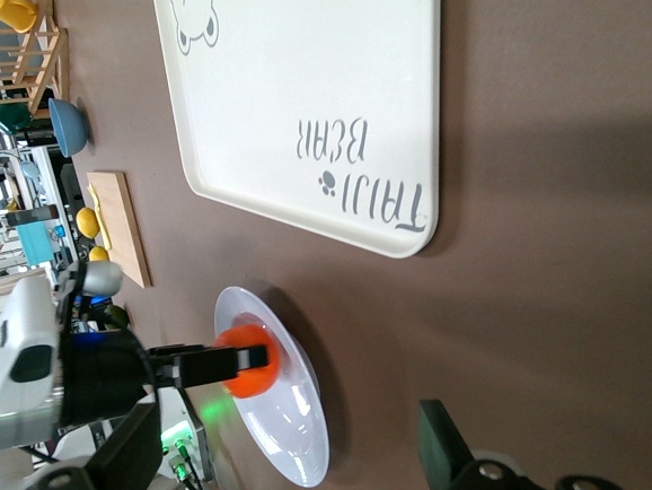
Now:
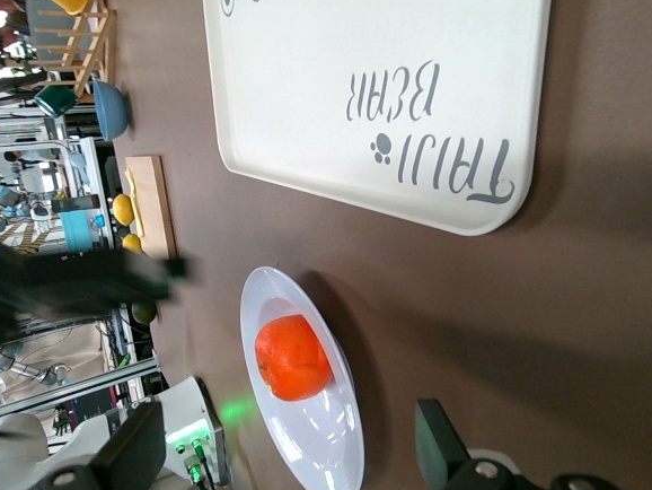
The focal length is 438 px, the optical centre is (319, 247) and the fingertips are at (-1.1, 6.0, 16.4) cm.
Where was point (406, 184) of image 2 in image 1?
[349, 213]
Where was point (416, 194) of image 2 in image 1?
[357, 222]
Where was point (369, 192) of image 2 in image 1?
[319, 218]
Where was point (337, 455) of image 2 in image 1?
[308, 443]
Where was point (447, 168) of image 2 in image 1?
[379, 203]
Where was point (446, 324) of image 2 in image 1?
[385, 331]
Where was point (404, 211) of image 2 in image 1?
[348, 236]
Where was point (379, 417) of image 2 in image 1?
[340, 409]
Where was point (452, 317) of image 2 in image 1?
[391, 324]
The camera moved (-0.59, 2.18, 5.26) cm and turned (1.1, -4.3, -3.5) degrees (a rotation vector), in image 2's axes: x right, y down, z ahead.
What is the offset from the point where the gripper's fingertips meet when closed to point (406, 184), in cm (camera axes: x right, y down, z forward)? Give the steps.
Match in image 1: (349, 213)
Lens distortion: small
Without the rotation = (349, 213) rotated by (-1.1, 4.3, 3.5) degrees = (384, 224)
Shift in y = 224 - 184 = 40 px
Pixels from centre = 224 - 247 = -23 px
Depth = (focal length · move down - pixels from centre · move ahead) / shift = (438 · 2.18 - (-23) · 5.26) / 40 = (954.84 - (-120.98)) / 40 = 1075.82 / 40 = 26.9 cm
Right of the camera = (x - centre x) · depth / focal length = (406 - 319) · 26.9 / 438 = 5.3 cm
Down from the camera = (y - centre y) · depth / focal length = (184 - 247) · 26.9 / 438 = -3.9 cm
Offset = (right, down, depth) - fingertips = (5.3, -3.9, 26.9) - (-1.1, 6.0, 16.4) = (6.4, -9.9, 10.5) cm
If I closed now, would that point be between the fingertips? no
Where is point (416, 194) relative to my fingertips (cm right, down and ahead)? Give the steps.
Match in image 1: (357, 222)
Lens distortion: small
Without the rotation = (357, 222) rotated by (-1.1, 4.3, 3.5) degrees = (392, 234)
Shift in y = 234 - 194 = 40 px
Pixels from centre = 234 - 247 = -13 px
Depth = (focal length · move down - pixels from centre · move ahead) / shift = (438 · 2.18 - (-13) · 5.26) / 40 = (954.84 - (-68.38)) / 40 = 1023.22 / 40 = 25.6 cm
Right of the camera = (x - centre x) · depth / focal length = (416 - 319) · 25.6 / 438 = 5.7 cm
Down from the camera = (y - centre y) · depth / focal length = (194 - 247) · 25.6 / 438 = -3.1 cm
Offset = (right, down, depth) - fingertips = (5.7, -3.1, 25.6) - (-1.1, 6.0, 16.4) = (6.8, -9.1, 9.2) cm
If I closed now, would that point be between the fingertips? no
